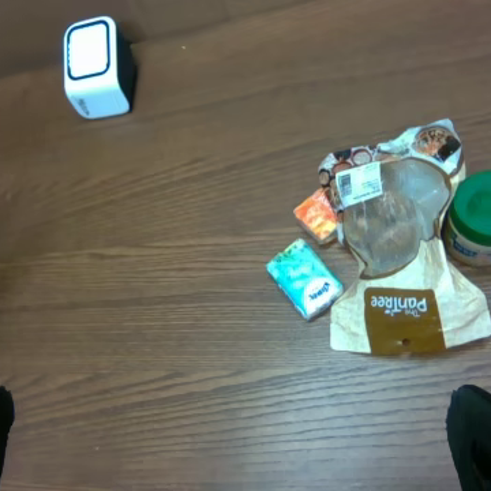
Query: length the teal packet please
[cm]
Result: Around 7.6 centimeters long.
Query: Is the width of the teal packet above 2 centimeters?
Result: Yes
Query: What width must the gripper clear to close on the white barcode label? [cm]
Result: It measures about 4.2 centimeters.
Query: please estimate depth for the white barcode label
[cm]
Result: That's 44.7 centimeters.
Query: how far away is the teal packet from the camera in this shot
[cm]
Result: The camera is 46.9 centimeters from the teal packet.
